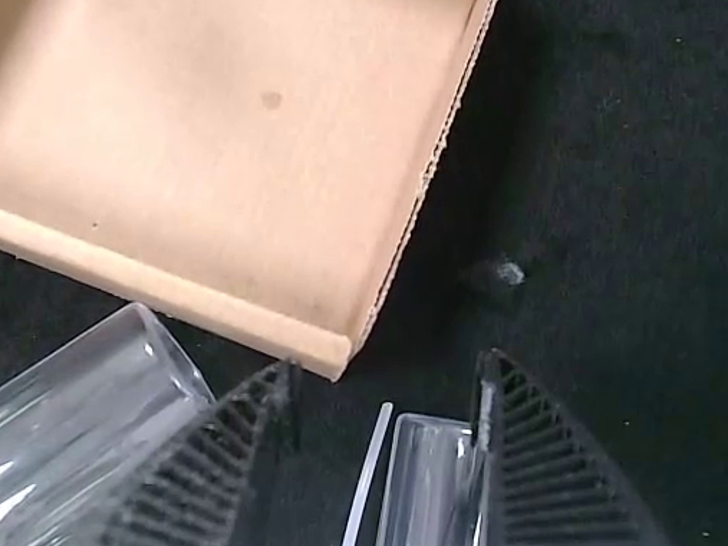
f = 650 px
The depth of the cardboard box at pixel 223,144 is 20.7 cm.
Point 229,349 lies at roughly 19.3 cm from the camera.
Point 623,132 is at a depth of 21.8 cm.
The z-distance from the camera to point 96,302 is 19.4 cm.
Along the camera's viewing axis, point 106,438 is 17.7 cm out.
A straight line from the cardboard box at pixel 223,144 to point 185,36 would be 3.9 cm long.
